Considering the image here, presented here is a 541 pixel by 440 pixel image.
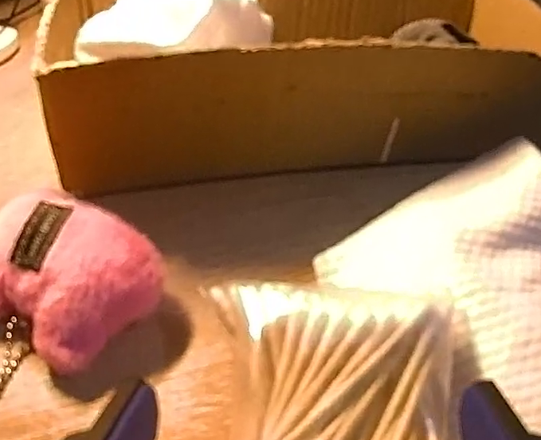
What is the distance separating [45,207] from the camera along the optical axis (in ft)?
0.51

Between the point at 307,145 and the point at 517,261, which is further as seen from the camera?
the point at 307,145

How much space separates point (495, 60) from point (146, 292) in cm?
16.5

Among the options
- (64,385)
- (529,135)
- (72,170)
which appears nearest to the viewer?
(64,385)

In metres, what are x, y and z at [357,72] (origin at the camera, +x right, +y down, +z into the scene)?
(0.033, -0.057, 0.180)

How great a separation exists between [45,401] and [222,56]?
0.426ft

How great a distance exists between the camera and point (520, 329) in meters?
0.13

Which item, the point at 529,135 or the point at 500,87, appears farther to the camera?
the point at 529,135

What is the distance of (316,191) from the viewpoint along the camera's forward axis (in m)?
0.21

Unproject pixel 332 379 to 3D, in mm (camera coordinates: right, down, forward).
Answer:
(15, 39, 116)

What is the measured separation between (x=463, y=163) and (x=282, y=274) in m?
0.12

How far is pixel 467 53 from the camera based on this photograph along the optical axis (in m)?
0.18

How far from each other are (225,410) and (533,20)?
0.27 metres

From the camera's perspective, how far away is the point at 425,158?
0.23 meters

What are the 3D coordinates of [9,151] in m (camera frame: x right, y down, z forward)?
(-0.138, -0.039, 0.231)

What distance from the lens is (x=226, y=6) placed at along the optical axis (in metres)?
0.17

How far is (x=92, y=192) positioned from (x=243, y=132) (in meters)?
0.07

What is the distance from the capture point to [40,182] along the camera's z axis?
0.21m

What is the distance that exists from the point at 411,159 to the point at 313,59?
0.273ft

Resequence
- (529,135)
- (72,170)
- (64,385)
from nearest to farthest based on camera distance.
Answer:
(64,385) < (72,170) < (529,135)

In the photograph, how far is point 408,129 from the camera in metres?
0.21

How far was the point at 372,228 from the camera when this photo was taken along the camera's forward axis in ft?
0.57

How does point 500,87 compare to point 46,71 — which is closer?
point 46,71
